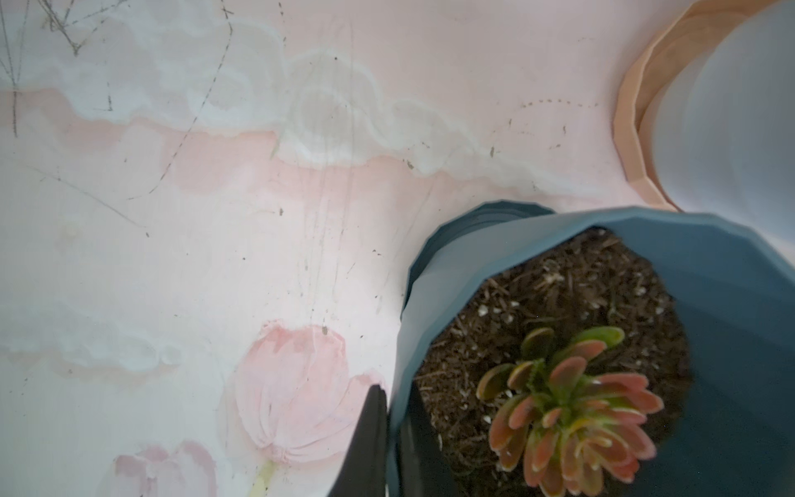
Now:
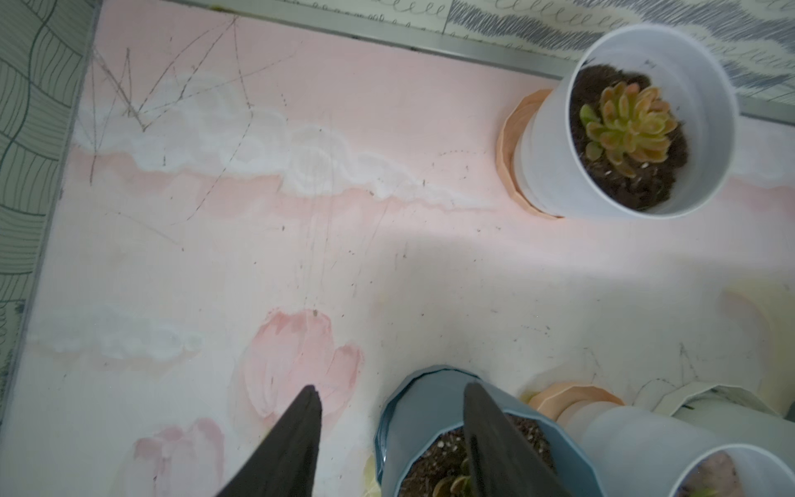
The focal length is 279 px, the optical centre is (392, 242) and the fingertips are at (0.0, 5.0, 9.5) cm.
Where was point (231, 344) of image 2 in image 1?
[217, 361]
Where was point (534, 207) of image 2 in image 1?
[670, 202]
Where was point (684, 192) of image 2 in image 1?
out of view
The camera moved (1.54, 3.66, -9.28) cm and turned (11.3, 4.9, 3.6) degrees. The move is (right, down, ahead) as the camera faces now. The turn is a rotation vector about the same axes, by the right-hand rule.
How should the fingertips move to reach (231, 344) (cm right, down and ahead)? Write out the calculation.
Same point in image 1: (217, 361)
Lens distortion: small
With the camera's turn undone = (217, 361) rotated by (-11.3, -4.9, -3.6) degrees = (168, 458)
Parallax in y = 458 - 344 = 114 px
Pixels from centre = 458 - 242 = 216 px
Depth = (focal length * move down - pixels from centre * move ahead) / parallax = (279 * 3.66 - 216 * (-9.28)) / 114 = (1021.14 - (-2004.48)) / 114 = 3025.62 / 114 = 26.5 cm
Right of the camera ~ -15.3 cm
Down from the camera ~ 9.2 cm
From the fingertips = (right, down, depth) - fingertips = (-15.3, 9.2, 26.5) - (0.0, 5.0, 9.5) = (-15.3, 4.2, 17.0) cm
Would the fingertips close on that exact spot? no
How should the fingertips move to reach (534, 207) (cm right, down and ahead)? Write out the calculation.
Same point in image 1: (670, 202)
Lens distortion: small
With the camera's turn undone = (670, 202) rotated by (-11.3, -4.9, -3.6) degrees = (622, 243)
Parallax in x = 622 - 534 = 88 px
Pixels from centre = 622 - 392 = 230 px
Depth = (focal length * move right - pixels from centre * move ahead) / parallax = (279 * 1.54 - 230 * (-9.28)) / 88 = (429.66 - (-2134.4)) / 88 = 2564.06 / 88 = 29.1 cm
Right of the camera ~ 14.8 cm
Down from the camera ~ -3.4 cm
From the fingertips = (right, down, depth) - fingertips = (14.8, -3.4, 29.1) - (0.0, 5.0, 9.5) = (14.8, -8.4, 19.6) cm
Would the fingertips close on that exact spot? no
